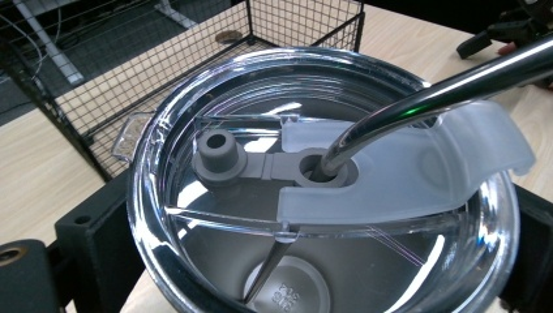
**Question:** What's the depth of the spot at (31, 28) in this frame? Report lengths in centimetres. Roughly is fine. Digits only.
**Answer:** 165

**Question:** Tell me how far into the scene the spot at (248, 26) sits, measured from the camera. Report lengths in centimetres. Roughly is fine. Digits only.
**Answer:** 53

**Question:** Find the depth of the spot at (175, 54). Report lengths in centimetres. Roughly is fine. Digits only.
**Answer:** 48

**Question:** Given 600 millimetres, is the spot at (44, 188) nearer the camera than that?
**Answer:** yes

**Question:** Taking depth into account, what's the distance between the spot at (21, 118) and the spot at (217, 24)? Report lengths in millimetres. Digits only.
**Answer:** 352

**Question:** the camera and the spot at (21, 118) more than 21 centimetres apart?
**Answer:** yes

